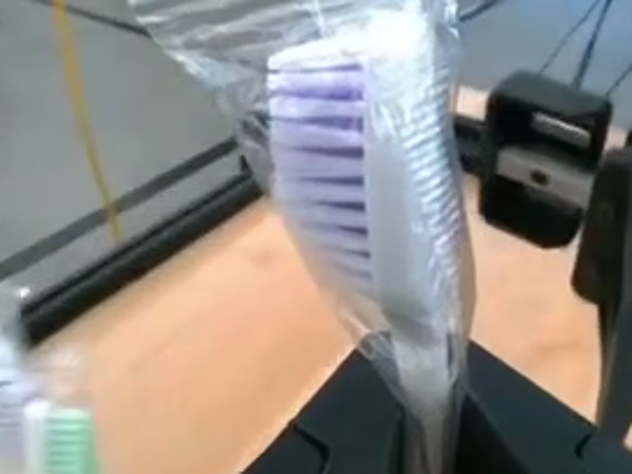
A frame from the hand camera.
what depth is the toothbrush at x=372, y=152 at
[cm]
8.5
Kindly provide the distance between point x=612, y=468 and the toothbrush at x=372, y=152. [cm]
4.1
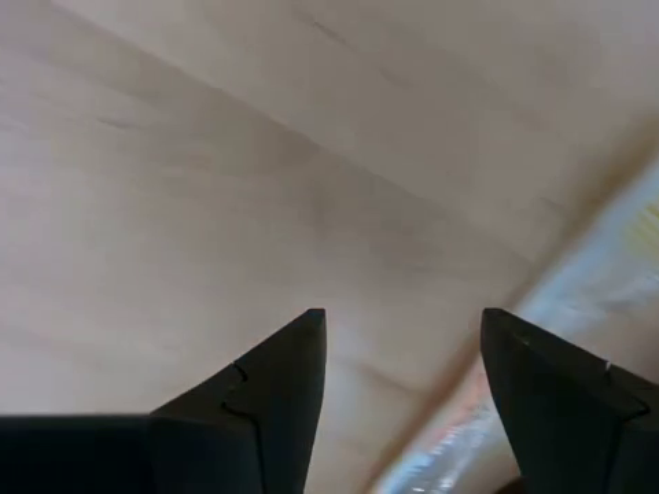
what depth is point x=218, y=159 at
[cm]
10.6
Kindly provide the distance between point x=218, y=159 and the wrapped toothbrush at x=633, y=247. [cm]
10.9
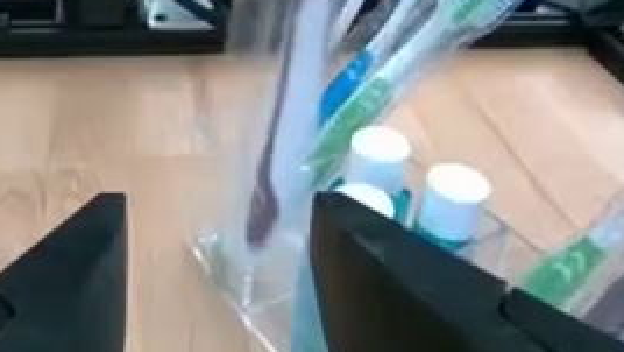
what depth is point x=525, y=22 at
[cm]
59.9
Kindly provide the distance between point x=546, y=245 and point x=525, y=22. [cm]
23.3
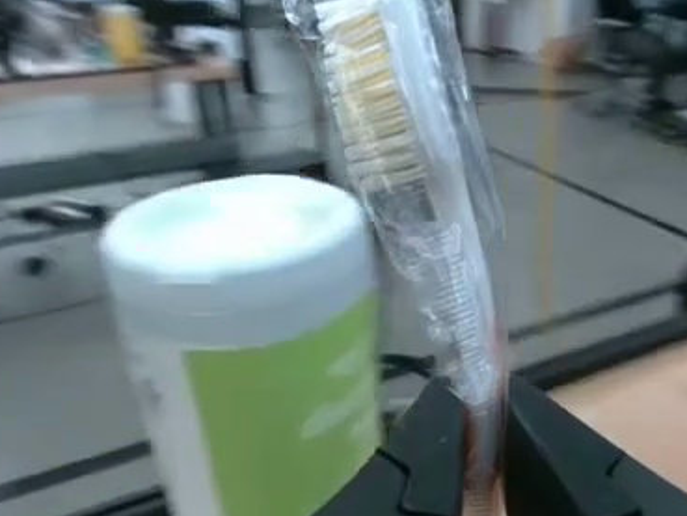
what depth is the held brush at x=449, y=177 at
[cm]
8.6
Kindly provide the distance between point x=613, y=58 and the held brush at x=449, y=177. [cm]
518.9
